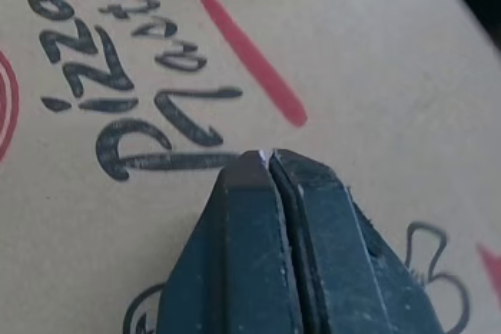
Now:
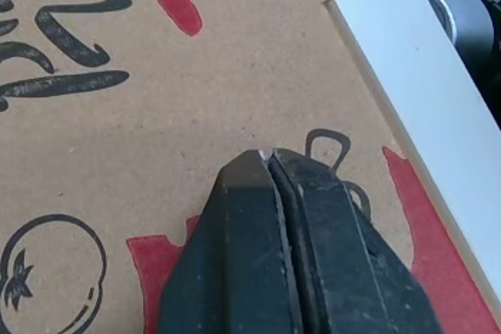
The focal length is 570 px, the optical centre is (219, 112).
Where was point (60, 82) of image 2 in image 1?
[178, 158]
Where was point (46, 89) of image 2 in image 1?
[164, 164]
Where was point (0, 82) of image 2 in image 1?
[122, 154]
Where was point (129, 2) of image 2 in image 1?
[240, 92]
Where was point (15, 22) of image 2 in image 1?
[135, 101]
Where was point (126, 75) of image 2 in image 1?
[234, 153]
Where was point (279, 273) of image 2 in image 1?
on the gripper
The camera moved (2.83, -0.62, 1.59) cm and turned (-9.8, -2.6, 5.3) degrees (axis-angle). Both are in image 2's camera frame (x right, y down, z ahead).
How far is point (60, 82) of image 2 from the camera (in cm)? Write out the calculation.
In image 1: (178, 158)
Lens distortion: small
Without the rotation = (178, 158) rotated by (9.8, 2.6, -5.3) degrees = (204, 63)
Disparity in x = 204 - 60 = 144 px
Pixels from centre = 204 - 219 = -15 px
Depth = (focal length * move right - pixels from centre * move ahead) / disparity = (570 * 2.83 - (-15) * 1.59) / 144 = (1613.1 - (-23.85)) / 144 = 1636.95 / 144 = 11.4 cm
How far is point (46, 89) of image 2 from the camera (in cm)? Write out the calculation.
In image 1: (164, 164)
Lens distortion: small
Without the rotation = (164, 164) rotated by (9.8, 2.6, -5.3) degrees = (191, 70)
Disparity in x = 191 - 46 = 145 px
Pixels from centre = 191 - 219 = -28 px
Depth = (focal length * move right - pixels from centre * move ahead) / disparity = (570 * 2.83 - (-28) * 1.59) / 145 = (1613.1 - (-44.52)) / 145 = 1657.62 / 145 = 11.4 cm
